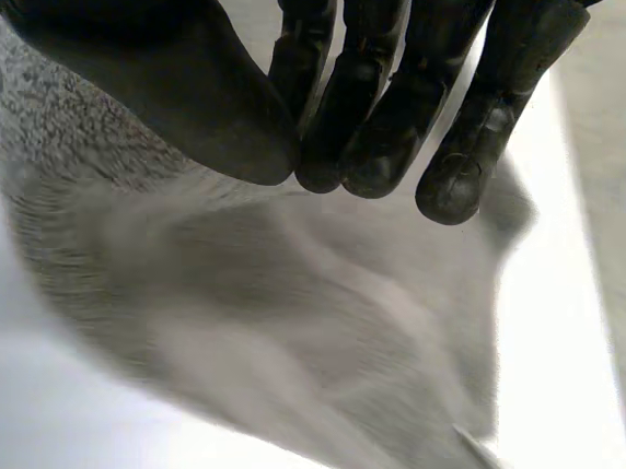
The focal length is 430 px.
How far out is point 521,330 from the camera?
411 millimetres

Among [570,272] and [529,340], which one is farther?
[570,272]

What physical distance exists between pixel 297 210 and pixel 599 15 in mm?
732

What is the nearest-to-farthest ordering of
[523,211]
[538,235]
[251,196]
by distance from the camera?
[251,196] → [523,211] → [538,235]

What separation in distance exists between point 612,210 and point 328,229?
1.853 feet

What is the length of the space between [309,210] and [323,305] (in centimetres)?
5.3

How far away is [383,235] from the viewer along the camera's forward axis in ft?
0.913

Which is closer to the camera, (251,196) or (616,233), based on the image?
(251,196)

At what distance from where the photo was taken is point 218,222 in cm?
20.5

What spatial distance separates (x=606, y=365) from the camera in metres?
0.562

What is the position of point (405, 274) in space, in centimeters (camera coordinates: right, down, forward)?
(6.1, 2.7, 28.4)

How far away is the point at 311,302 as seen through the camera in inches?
9.12

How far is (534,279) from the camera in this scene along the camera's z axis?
46.1cm

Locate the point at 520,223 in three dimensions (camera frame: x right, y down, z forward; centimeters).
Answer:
(17.1, -0.9, 35.2)

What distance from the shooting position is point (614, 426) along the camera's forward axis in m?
0.530

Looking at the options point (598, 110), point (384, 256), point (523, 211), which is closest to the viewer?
point (384, 256)

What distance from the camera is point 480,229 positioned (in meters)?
0.360

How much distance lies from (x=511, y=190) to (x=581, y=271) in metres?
0.329

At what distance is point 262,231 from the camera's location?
0.218 metres

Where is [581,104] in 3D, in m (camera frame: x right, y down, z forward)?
(0.429, -0.208, 0.674)

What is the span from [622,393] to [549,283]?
0.222m

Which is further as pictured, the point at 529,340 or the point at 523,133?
the point at 523,133
